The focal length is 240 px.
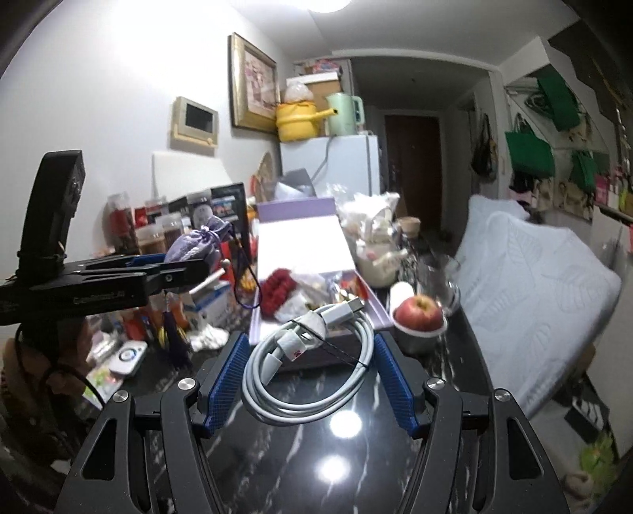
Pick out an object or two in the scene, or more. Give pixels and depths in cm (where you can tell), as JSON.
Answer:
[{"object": "small metal bowl", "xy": [415, 340], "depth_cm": 33.5}, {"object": "open lilac gift box", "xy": [316, 348]}, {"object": "pouch", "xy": [198, 243], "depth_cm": 18.5}, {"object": "coiled white charging cable", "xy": [308, 368]}, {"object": "red apple", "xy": [419, 312], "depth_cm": 33.4}]

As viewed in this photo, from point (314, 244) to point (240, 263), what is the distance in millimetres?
208

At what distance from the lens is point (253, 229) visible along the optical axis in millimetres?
807

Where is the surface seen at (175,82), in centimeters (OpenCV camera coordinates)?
(-44.4, -60.8, 52.1)

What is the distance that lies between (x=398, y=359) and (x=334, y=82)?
1531mm

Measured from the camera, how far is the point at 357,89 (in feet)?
5.629

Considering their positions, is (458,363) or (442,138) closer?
(458,363)

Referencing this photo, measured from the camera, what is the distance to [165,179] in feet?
1.890

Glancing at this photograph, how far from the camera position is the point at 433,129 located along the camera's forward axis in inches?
121.55

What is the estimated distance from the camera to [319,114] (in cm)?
101.0

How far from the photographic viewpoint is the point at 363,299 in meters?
0.470

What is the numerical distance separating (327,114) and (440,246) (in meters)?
2.768

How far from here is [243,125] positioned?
2.937ft

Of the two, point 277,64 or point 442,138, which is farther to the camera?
point 442,138

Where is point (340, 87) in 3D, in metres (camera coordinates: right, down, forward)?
(0.165, -1.063, 1.121)

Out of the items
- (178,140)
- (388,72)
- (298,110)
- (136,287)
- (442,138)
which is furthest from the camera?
(442,138)

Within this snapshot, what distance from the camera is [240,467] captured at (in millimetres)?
203

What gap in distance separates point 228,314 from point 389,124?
397.9cm
